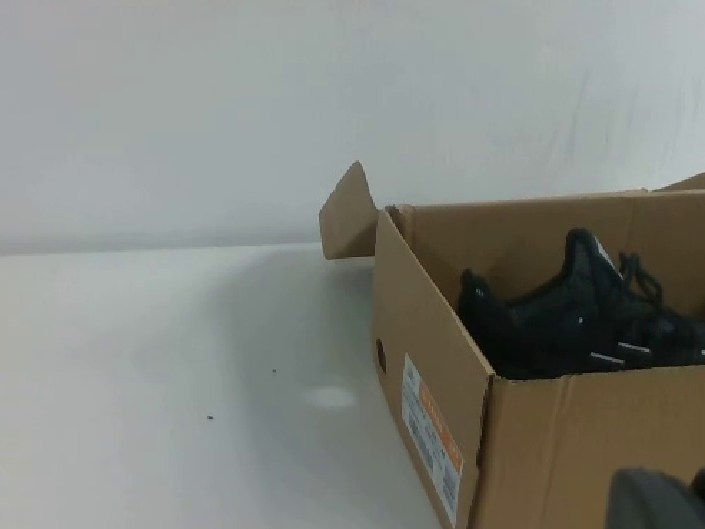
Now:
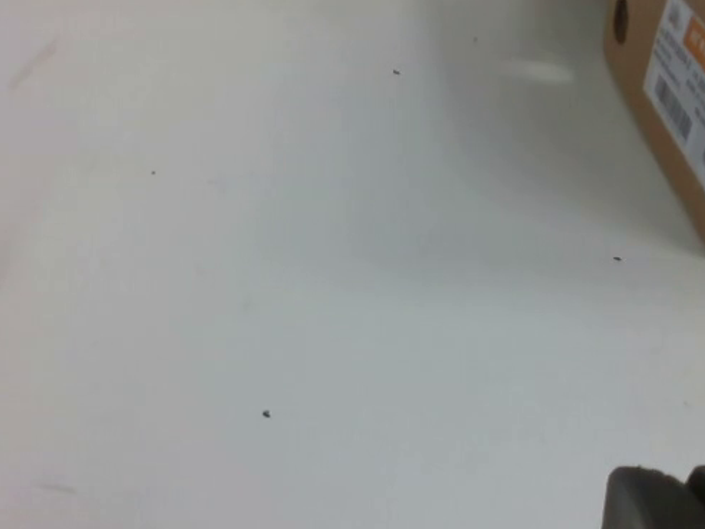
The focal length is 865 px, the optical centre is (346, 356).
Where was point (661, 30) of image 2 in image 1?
[405, 380]
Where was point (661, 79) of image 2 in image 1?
[410, 416]
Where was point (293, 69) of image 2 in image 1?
[124, 428]
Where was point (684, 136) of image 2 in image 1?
[431, 468]
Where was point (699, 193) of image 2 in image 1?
[446, 518]
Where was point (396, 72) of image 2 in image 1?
[210, 417]
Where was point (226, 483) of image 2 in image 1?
out of view
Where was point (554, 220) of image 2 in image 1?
out of view
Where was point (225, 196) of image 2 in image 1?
out of view
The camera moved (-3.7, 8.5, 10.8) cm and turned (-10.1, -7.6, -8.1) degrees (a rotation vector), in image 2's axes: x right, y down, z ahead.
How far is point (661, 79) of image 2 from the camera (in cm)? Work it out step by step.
In image 1: (410, 416)
Lens distortion: small
Corrected for the turn = (410, 416) rotated by (10.1, 7.6, 8.1) degrees = (529, 280)
Parallax in y = 280 - 79 = 201 px
Pixels from centre = 280 - 356 = -76 px
Depth = (focal length × move down - pixels from centre × move ahead) / parallax = (865 × 8.5 - (-76) × 10.8) / 201 = (7352.5 - (-820.8)) / 201 = 8173.3 / 201 = 40.7 cm
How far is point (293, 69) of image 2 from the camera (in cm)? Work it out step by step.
In image 1: (124, 428)
Lens distortion: small
Corrected for the turn = (124, 428) rotated by (10.1, 7.6, 8.1) degrees = (245, 252)
Parallax in y = 252 - 69 = 183 px
Pixels from centre = 252 - 356 = -104 px
Depth = (focal length × move down - pixels from centre × move ahead) / parallax = (865 × 8.5 - (-104) × 10.8) / 183 = (7352.5 - (-1123.2)) / 183 = 8475.7 / 183 = 46.3 cm
